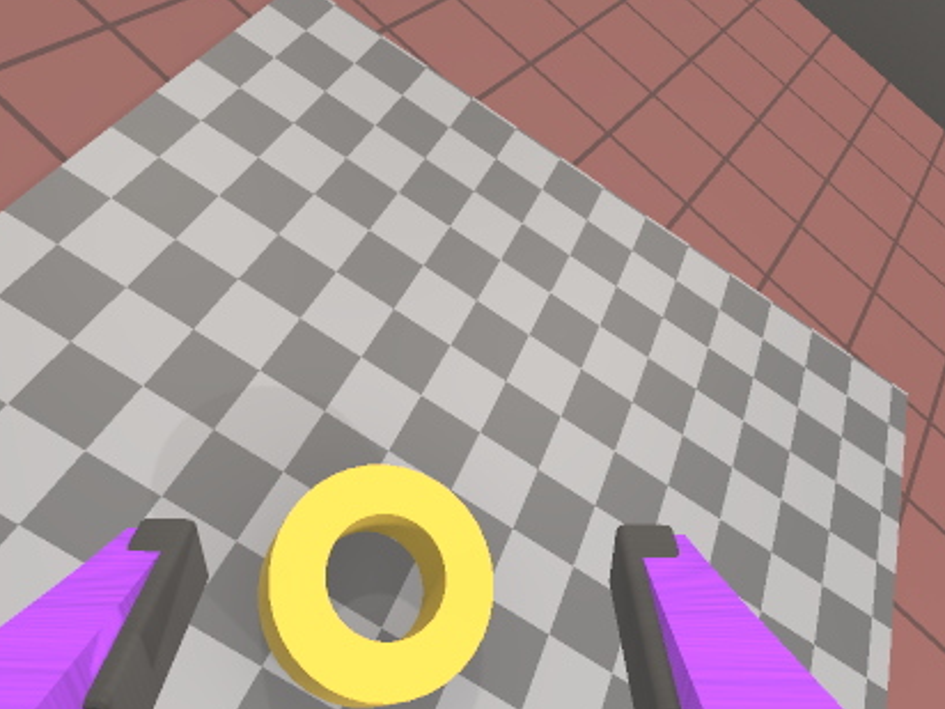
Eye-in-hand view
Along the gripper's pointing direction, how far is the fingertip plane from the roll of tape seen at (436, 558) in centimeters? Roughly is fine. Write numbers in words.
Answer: Seven centimetres
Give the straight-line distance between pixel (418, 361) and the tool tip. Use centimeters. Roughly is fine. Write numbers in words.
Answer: Fourteen centimetres
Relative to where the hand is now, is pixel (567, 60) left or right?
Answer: Right
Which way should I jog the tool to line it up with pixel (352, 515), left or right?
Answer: Left
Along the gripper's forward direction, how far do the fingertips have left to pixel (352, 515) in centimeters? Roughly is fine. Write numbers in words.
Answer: Seven centimetres
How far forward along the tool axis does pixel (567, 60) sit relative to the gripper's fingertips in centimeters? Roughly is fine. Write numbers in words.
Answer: Thirty centimetres
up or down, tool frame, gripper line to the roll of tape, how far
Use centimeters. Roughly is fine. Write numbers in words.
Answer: Down seven centimetres
